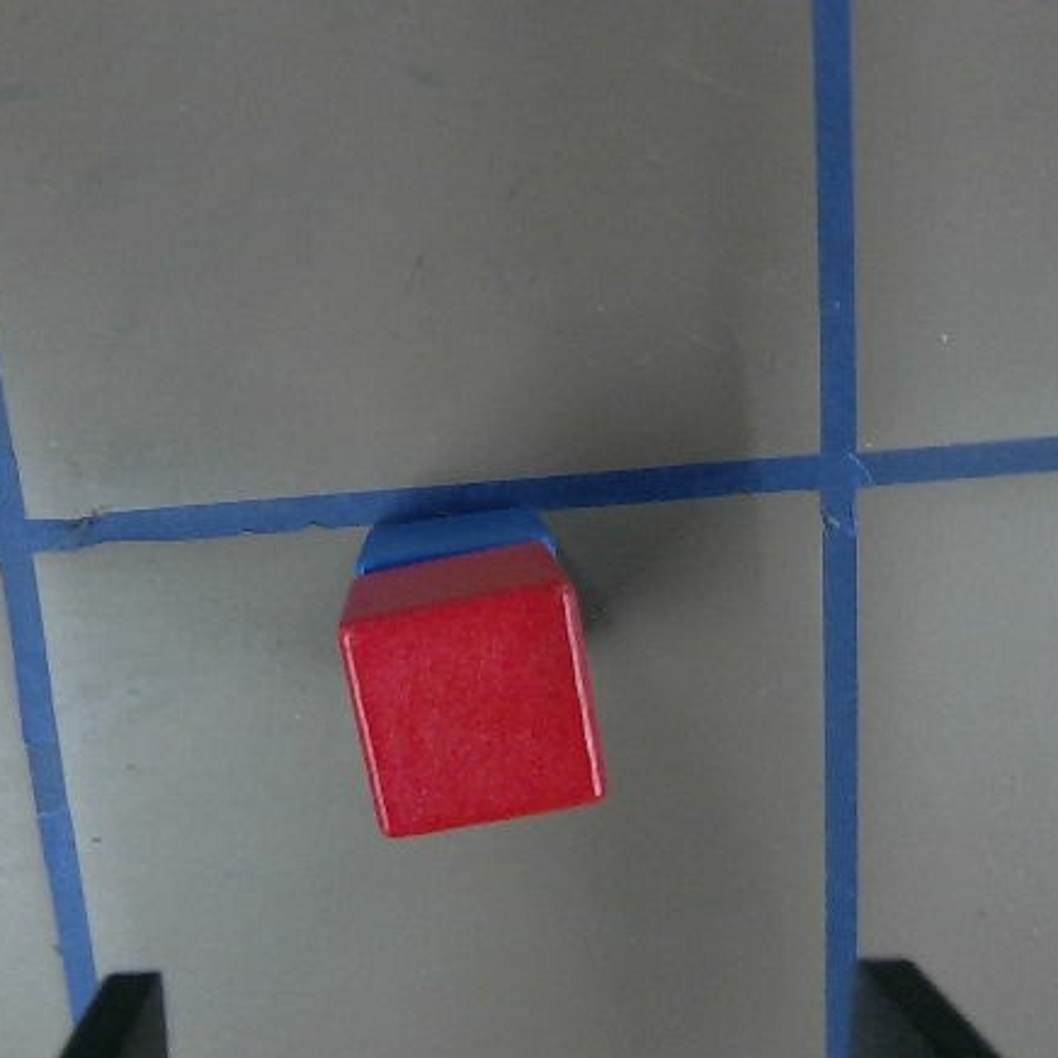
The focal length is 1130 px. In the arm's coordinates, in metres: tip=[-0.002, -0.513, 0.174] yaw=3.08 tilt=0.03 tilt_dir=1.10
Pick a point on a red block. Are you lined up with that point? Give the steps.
Red block: at (464, 649)
Going straight down, the gripper lands at: (478, 806)
Error right in the picture ≈ -0.002 m
Error up in the picture ≈ 0.034 m
Picture right, in the arm's axes = (cos(yaw), sin(yaw)) = (cos(3.08), sin(3.08)) = (-0.998, 0.062)
Picture up, in the arm's axes = (-sin(yaw), cos(yaw)) = (-0.062, -0.998)
Move = error right × picture right + error up × picture up = -0.002 × (-0.998, 0.062) + 0.034 × (-0.062, -0.998) = (0.000, -0.034) m
Goal = tip + move = (-0.002, -0.513) + (0.000, -0.034) = (-0.002, -0.547) m
Length of the move = √(0.000² + (-0.034)²) = 0.034 m
Lined up (within 0.02 m)? 0.034 ≥ 0.02, so no
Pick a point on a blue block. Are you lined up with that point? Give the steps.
Blue block: at (399, 544)
Going straight down, the gripper lands at: (478, 806)
Error right in the picture ≈ -0.017 m
Error up in the picture ≈ 0.049 m
Picture right, in the arm's axes = (cos(yaw), sin(yaw)) = (cos(3.08), sin(3.08)) = (-0.998, 0.062)
Picture up, in the arm's axes = (-sin(yaw), cos(yaw)) = (-0.062, -0.998)
Move = error right × picture right + error up × picture up = -0.017 × (-0.998, 0.062) + 0.049 × (-0.062, -0.998) = (0.014, -0.050) m
Goal = tip + move = (-0.002, -0.513) + (0.014, -0.050) = (0.012, -0.563) m
Length of the move = √(0.014² + (-0.050)²) = 0.052 m
Lined up (within 0.02 m)? 0.052 ≥ 0.02, so no
